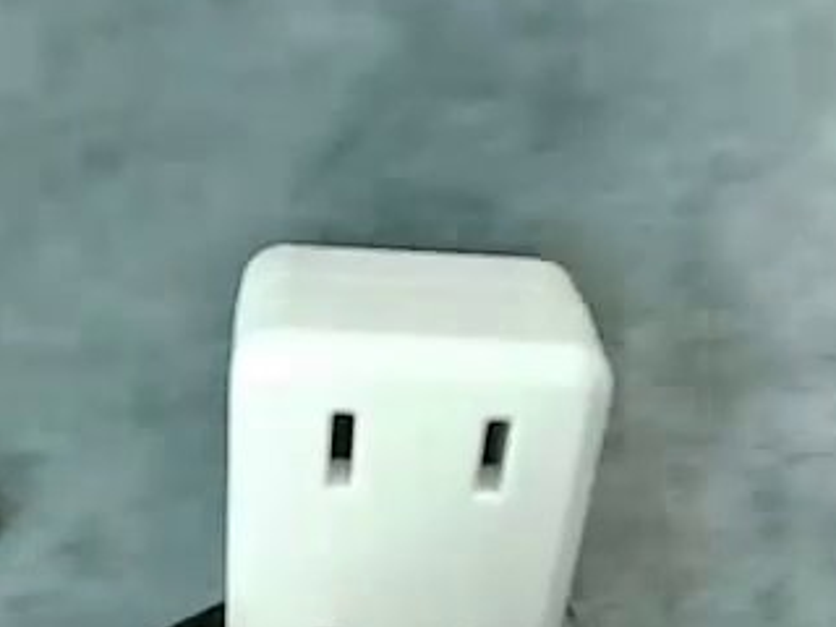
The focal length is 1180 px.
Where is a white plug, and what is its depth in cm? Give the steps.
Pixel: (421, 393)
Opposite edges: (229, 517), (581, 535)
Size in the image = √((581 − 229)² + (535 − 517)²) = 352 px
True size ≈ 2.9 cm
Depth = focal length × true size / size in the image = 1180 × 2.9 / 352 = 9.7 cm
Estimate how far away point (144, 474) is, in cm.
11.9
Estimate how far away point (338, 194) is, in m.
0.105
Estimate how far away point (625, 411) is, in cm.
11.9
